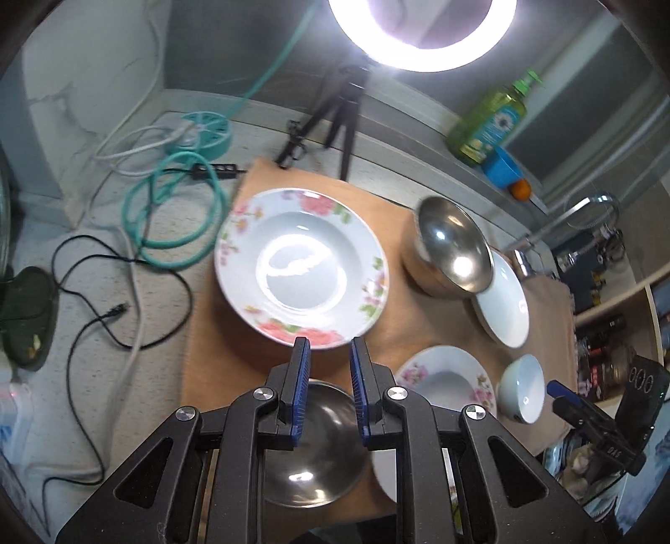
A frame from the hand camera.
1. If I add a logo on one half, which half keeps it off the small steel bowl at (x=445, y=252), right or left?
left
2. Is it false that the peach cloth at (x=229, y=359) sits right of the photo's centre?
yes
